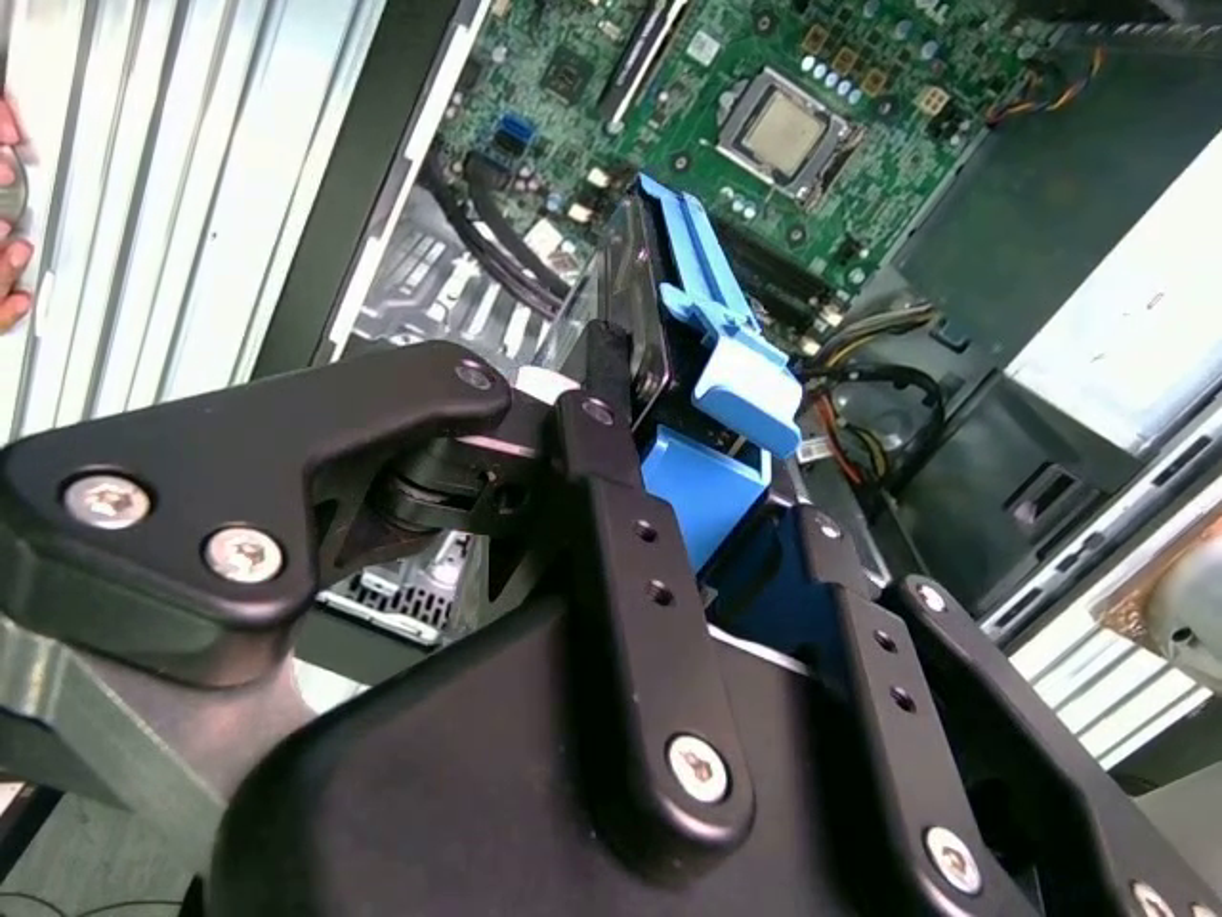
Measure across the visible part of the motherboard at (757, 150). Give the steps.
Physical size ≈ 27.6 cm
Edge pixels: (440, 150), (970, 150)
Size in the image = 970 - 440 = 530 px
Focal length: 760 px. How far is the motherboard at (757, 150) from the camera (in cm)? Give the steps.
Depth = focal length · physical size / size in the image = 760 · 27.6 / 530 = 39.6 cm
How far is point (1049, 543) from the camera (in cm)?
34.1
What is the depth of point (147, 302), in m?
0.457
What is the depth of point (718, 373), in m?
0.129
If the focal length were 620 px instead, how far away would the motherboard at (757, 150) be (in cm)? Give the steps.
Depth = focal length · physical size / size in the image = 620 · 27.6 / 530 = 32.3 cm
